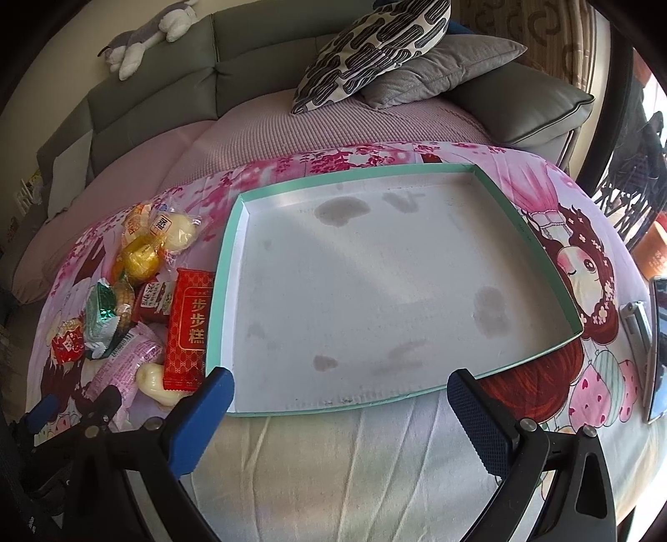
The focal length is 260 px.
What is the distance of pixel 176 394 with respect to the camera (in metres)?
0.167

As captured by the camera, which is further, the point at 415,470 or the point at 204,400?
the point at 415,470

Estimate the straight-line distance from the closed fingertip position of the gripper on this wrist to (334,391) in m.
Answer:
0.053

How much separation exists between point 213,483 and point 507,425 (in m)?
0.194

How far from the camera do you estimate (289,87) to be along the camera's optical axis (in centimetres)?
66.0

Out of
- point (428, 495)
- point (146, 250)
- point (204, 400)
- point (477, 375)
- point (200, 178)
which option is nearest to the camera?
point (204, 400)

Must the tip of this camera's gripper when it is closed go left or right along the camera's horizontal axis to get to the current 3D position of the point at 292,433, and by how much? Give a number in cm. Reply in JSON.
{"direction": "left", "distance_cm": 3.3}

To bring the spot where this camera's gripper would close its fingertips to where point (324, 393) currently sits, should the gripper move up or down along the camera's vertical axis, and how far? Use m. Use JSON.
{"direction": "down", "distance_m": 0.033}

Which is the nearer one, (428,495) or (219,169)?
(428,495)

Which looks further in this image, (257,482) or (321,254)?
(321,254)

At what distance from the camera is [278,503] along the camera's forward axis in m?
0.129

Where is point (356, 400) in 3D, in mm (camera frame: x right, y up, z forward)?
(13, -74, 166)

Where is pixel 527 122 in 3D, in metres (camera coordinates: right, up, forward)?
(0.363, 0.331, 0.305)

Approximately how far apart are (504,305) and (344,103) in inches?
19.45

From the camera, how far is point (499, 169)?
292 mm

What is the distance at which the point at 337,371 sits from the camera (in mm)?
178

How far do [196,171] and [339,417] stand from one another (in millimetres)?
495

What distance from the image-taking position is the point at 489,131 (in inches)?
14.65

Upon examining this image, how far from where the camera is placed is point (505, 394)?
150 millimetres

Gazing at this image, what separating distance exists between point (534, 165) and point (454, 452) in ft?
1.459

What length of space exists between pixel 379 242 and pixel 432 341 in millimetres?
106

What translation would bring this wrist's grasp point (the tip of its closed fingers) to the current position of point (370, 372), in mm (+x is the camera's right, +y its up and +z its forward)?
(22, -19, 46)

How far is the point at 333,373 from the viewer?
0.584 ft

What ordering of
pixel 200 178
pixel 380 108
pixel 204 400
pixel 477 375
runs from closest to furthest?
pixel 204 400, pixel 477 375, pixel 200 178, pixel 380 108

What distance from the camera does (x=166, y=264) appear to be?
24.8cm

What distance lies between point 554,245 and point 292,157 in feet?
1.246

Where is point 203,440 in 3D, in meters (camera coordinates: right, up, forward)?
(-0.049, -0.053, 0.073)
